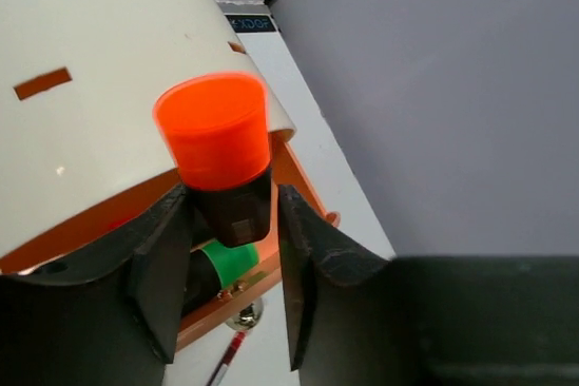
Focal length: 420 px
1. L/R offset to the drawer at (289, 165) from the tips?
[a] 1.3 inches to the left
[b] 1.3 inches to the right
b
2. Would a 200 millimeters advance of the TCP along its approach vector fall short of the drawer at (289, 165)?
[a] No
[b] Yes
a
